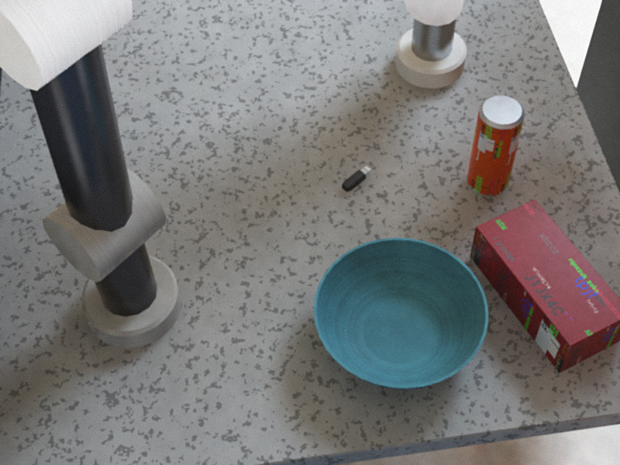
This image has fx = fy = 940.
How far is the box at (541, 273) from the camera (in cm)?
104.6
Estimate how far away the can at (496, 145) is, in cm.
111.5
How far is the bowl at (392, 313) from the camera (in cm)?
103.2
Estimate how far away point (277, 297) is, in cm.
111.1
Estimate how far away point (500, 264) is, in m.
1.069
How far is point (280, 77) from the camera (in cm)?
132.0
